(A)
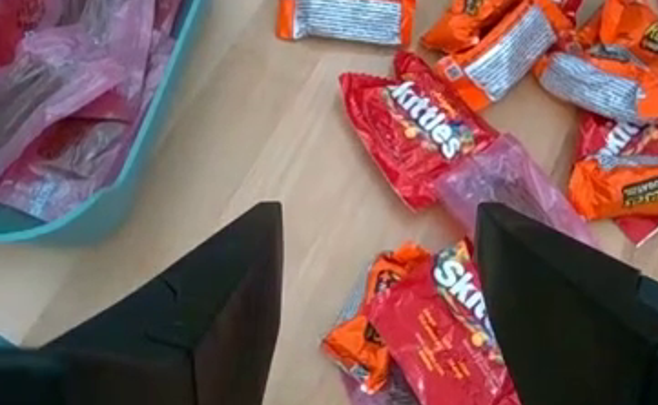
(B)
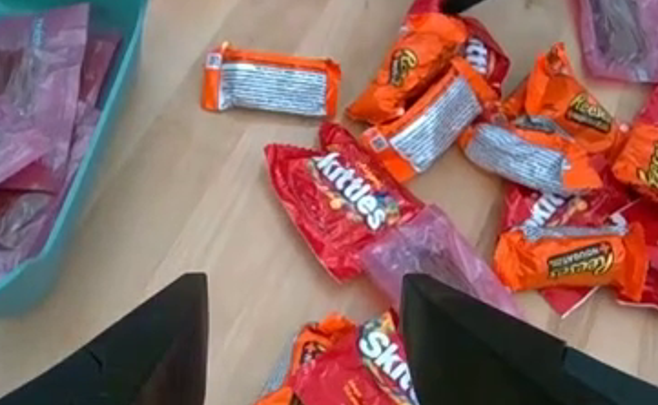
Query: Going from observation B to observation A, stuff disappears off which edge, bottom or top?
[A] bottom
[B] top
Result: [B]
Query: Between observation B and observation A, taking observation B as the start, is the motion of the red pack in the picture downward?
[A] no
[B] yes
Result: [A]
